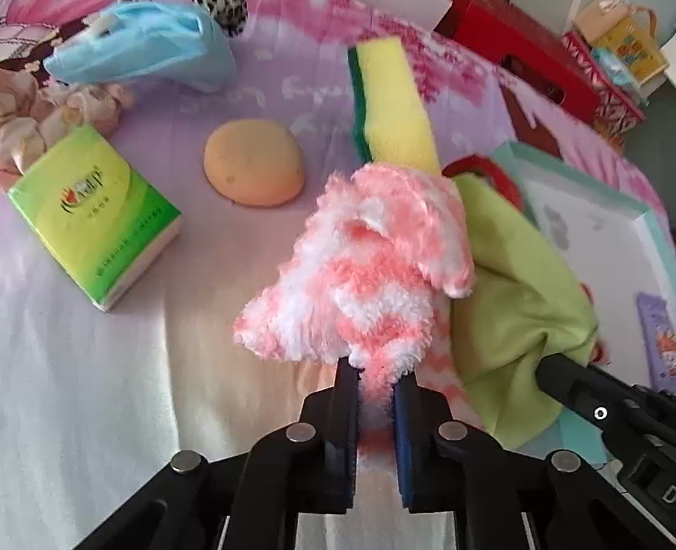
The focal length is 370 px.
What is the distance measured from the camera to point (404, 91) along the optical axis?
14.8 cm

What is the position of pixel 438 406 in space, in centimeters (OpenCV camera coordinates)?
(2.6, 3.5, 9.1)

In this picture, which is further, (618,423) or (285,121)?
(285,121)

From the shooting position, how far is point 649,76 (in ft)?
1.73

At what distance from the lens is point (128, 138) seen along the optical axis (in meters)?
0.15

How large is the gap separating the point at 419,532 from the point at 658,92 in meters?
1.23

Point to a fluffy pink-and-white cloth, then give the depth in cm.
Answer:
(365, 268), 10.8 cm

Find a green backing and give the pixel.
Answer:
(358, 105)

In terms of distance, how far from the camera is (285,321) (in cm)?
11.0

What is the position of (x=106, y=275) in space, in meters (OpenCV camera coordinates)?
(-0.080, 0.001, 0.110)

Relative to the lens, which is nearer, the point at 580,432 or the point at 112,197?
the point at 112,197

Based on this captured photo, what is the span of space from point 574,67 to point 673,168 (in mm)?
923

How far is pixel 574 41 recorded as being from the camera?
0.56m

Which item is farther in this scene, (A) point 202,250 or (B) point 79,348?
(A) point 202,250

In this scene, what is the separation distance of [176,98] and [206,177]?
0.194 ft

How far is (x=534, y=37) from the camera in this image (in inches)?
17.52

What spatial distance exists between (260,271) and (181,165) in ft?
0.21

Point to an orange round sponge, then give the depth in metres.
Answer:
(254, 163), 0.161 metres

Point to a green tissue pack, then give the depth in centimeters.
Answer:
(95, 214), 11.2 centimeters

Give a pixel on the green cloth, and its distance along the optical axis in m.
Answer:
(516,310), 0.139 m

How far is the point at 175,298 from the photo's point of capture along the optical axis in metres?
0.14

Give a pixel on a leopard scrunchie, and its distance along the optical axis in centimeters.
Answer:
(221, 6), 16.2 centimeters

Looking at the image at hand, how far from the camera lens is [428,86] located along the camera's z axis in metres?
0.28
